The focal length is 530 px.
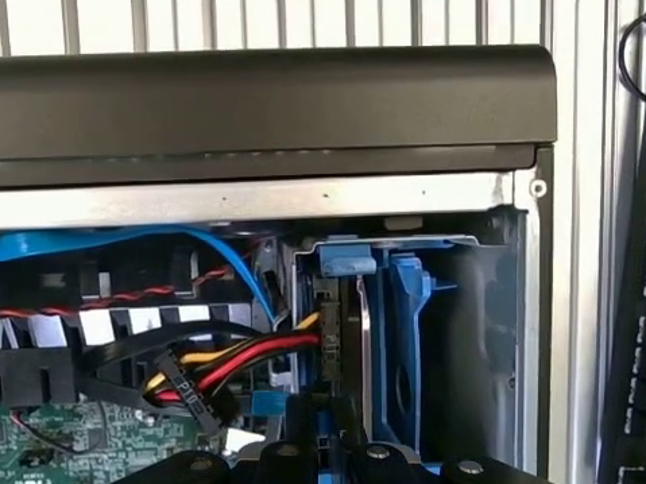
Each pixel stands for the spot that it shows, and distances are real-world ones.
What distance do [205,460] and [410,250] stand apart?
120mm

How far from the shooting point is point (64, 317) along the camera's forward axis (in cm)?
21.1

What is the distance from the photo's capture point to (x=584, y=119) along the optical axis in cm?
34.9

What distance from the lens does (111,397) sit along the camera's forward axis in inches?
8.75

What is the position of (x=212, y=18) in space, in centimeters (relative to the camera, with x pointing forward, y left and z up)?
(31.5, 6.6, 13.2)

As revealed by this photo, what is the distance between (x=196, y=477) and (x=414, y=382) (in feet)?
0.392

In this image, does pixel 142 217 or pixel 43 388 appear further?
pixel 43 388

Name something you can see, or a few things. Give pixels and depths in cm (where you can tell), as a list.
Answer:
- blue data cable [89,240]
- blue carrier [402,344]: 20.5 cm

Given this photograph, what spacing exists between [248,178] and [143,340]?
102 millimetres

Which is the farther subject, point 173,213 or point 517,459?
point 517,459

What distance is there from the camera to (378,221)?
6.76 inches

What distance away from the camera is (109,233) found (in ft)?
0.531

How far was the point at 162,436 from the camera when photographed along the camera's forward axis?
0.300 metres

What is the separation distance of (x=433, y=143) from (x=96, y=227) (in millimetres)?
98

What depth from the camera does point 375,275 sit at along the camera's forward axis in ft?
0.684

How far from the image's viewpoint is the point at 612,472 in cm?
34.1

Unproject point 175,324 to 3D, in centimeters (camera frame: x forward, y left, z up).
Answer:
(21.7, 6.2, -3.4)

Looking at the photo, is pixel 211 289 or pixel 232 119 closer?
pixel 232 119
